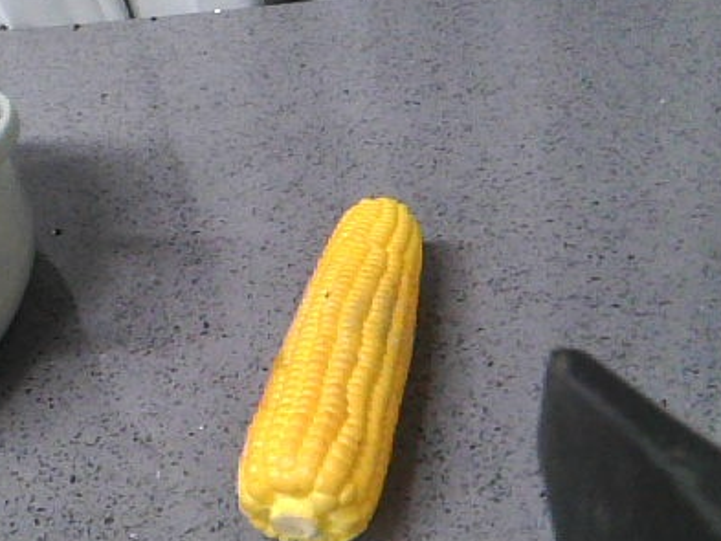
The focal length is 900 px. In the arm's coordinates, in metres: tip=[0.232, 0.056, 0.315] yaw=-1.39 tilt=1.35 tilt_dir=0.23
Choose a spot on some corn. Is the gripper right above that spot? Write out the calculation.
Corn: pixel (314, 457)
Where the gripper would land: below the image
Gap right in the image ≈ -0.010 m
Gap up in the image ≈ 0.111 m
Image right, in the arm's axes = (cos(yaw), sin(yaw)) = (cos(-1.39), sin(-1.39)) = (0.180, -0.984)
Image up, in the arm's axes = (-sin(yaw), cos(yaw)) = (0.984, 0.180)
Move = gap right × image right + gap up × image up = -0.010 × (0.180, -0.984) + 0.111 × (0.984, 0.180) = (0.107, 0.030) m
Goal = tip + move = (0.232, 0.056) + (0.107, 0.030) = (0.339, 0.086) m
Distance to move = √(0.107² + 0.030²) = 0.111 m
Lined up (within 0.02 m)? 0.111 ≥ 0.02, so no
